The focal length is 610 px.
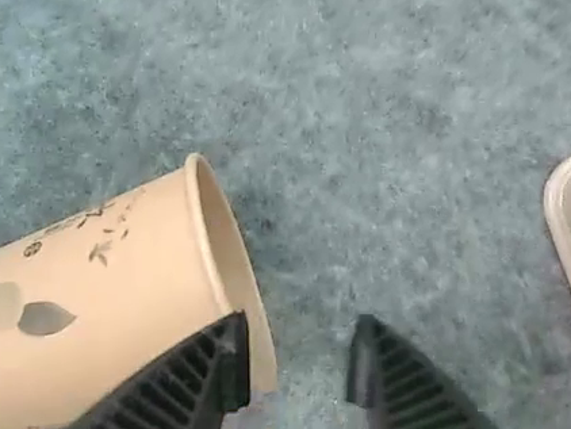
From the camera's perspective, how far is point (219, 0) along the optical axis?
221 millimetres

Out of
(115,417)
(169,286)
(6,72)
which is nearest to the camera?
(115,417)

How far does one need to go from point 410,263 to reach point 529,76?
84mm

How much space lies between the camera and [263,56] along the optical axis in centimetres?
22.4

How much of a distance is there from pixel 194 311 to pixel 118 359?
24mm

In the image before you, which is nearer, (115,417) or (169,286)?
(115,417)

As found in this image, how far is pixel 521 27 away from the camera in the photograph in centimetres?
23.7

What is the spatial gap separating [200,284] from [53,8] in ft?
0.424

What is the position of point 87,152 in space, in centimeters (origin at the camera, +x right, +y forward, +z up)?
(-7.0, 21.6, 2.2)

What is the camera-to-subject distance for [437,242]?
238mm

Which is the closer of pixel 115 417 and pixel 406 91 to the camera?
pixel 115 417

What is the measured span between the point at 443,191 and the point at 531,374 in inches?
3.19

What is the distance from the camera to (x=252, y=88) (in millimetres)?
224

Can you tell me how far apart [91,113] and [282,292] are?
3.72 inches

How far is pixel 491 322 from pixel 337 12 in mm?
132

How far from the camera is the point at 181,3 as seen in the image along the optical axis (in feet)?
0.721

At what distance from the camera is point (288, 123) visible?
226 mm

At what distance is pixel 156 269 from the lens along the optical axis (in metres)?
0.144

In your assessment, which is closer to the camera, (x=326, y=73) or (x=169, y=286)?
(x=169, y=286)

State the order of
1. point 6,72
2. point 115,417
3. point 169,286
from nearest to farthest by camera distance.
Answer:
point 115,417 → point 169,286 → point 6,72

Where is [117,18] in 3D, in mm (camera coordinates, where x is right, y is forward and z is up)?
(-59, 217, 69)

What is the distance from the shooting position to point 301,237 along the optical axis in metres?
0.232

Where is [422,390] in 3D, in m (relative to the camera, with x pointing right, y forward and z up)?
(0.024, 0.107, -0.031)
